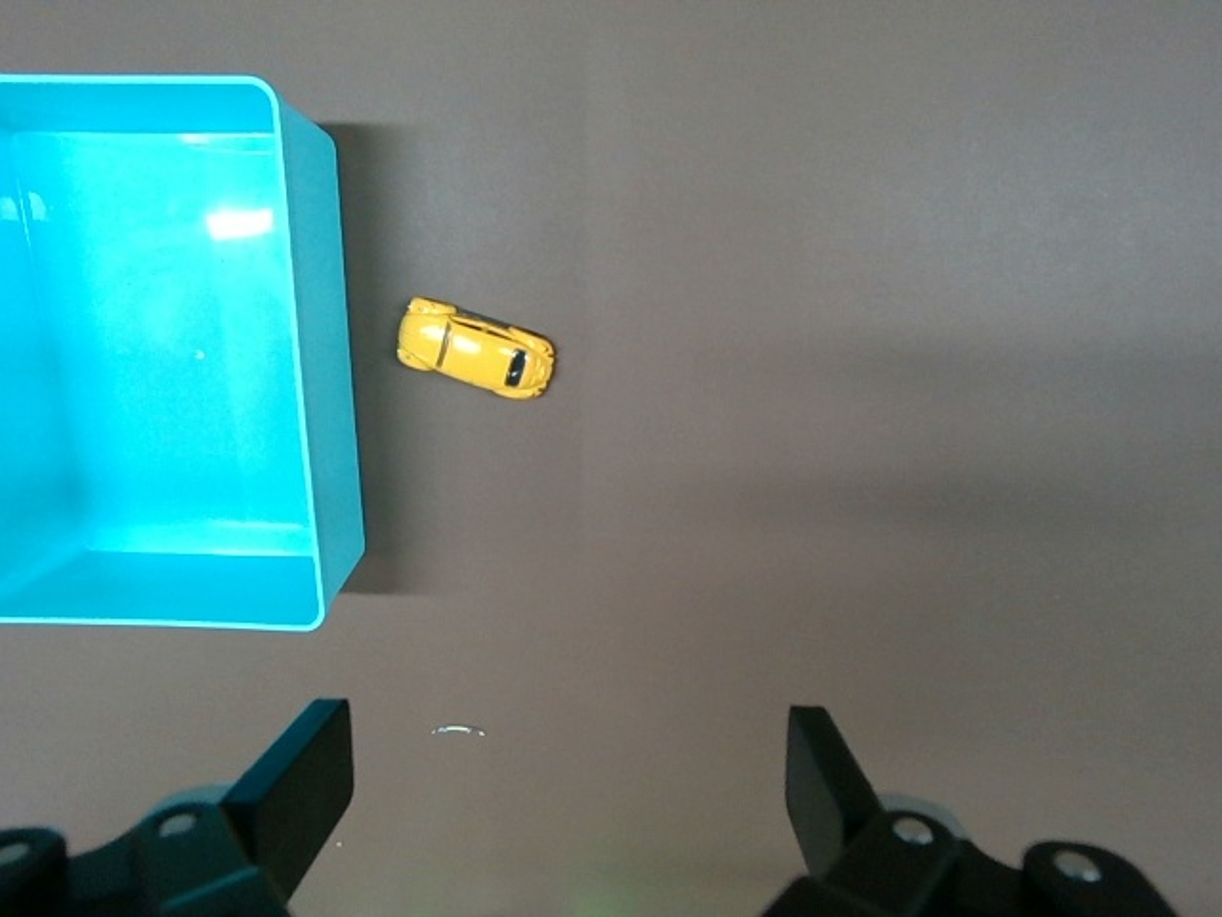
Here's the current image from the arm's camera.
### How long is the yellow beetle car physically, in centimetres? Don't use digits.
eleven centimetres

### How broad is the yellow beetle car, in centimetres? Don't use digits.
four centimetres

### Which is at less depth: the silvery scrap or the yellow beetle car?
the yellow beetle car

